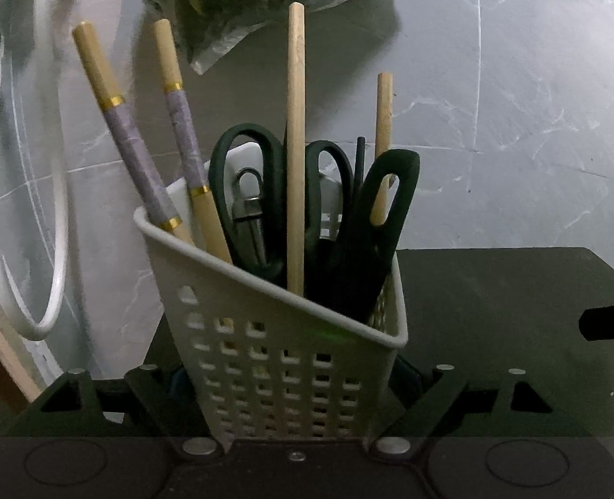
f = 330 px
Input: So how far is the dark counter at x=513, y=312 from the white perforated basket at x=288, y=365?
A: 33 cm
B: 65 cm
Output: A
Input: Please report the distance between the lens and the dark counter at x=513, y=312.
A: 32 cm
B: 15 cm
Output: A
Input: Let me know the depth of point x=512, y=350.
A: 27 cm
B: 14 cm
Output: A
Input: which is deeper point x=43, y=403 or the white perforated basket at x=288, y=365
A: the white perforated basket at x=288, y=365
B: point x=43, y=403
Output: A
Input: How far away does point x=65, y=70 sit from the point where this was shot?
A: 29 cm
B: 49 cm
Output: A
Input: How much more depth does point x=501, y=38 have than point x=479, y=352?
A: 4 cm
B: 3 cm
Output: A
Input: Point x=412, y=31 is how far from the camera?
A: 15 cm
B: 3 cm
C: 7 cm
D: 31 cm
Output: D
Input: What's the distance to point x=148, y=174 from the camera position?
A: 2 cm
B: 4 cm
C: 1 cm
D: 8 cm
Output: D
